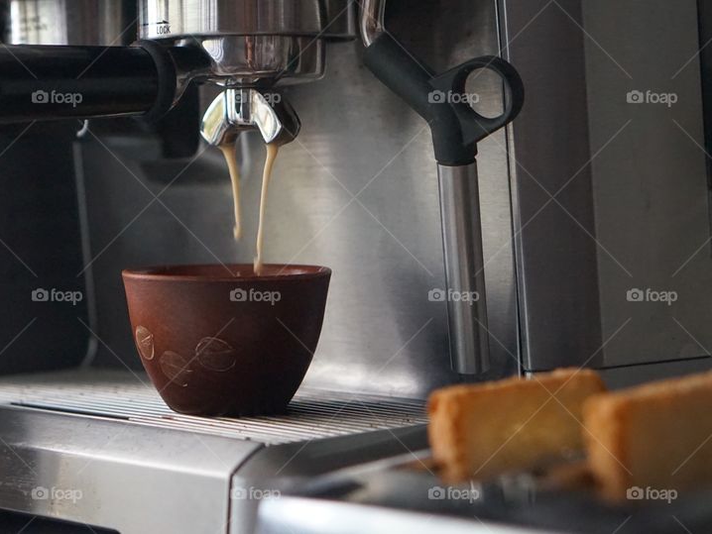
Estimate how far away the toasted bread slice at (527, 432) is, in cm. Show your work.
Endpoints: (428, 416), (606, 389)
True size ~ 6.4 cm
Size in the image = sqrt((606 - 428)**2 + (416 - 389)**2) = 180 px
Focal length ~ 2120 px
Distance from the camera = focal length * true size / size in the image = 2120 * 6.4 / 180 = 75.4 cm
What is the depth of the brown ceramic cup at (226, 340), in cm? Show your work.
Endpoints: (122, 285), (329, 285)
True size ~ 8.5 cm
Size in the image = 329 - 122 = 207 px
Distance from the camera = focal length * true size / size in the image = 2120 * 8.5 / 207 = 87.1 cm
